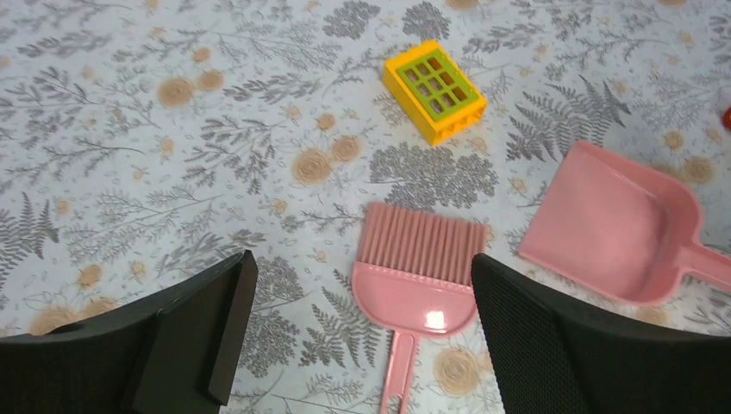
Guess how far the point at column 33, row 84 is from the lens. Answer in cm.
about 41.6 cm
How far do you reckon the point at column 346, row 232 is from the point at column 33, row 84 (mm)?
about 398 mm
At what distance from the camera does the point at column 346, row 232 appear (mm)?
about 363 mm
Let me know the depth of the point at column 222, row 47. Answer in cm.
about 43.3 cm
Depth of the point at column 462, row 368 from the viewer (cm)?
about 32.5 cm
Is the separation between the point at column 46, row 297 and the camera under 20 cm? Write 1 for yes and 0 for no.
0
